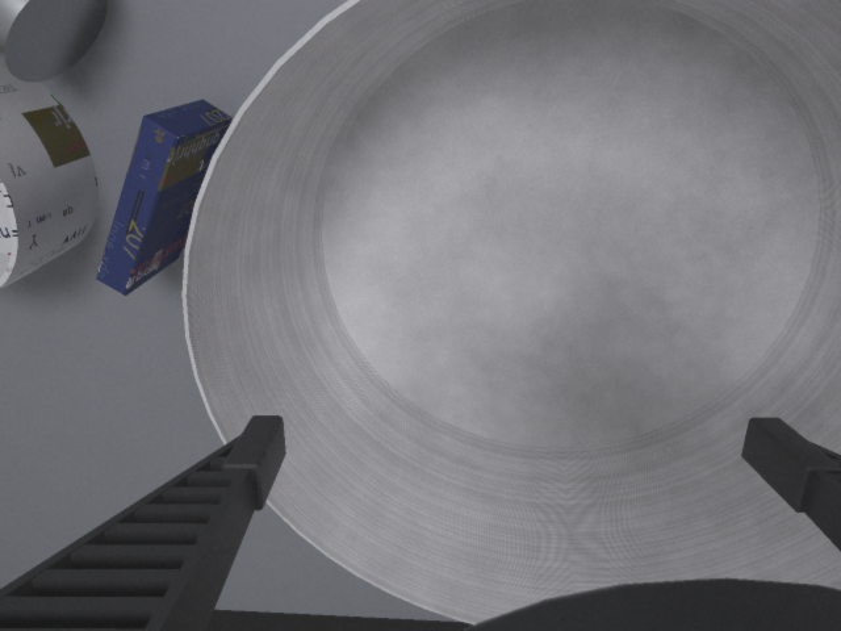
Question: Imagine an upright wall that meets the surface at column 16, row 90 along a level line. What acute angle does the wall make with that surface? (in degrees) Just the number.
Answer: 2

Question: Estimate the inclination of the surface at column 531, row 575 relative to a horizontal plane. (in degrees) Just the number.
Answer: 88

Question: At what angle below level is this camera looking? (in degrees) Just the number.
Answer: 59

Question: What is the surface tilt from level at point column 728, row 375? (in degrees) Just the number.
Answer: 0

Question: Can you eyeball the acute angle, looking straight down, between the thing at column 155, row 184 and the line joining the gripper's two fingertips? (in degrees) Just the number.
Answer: 59

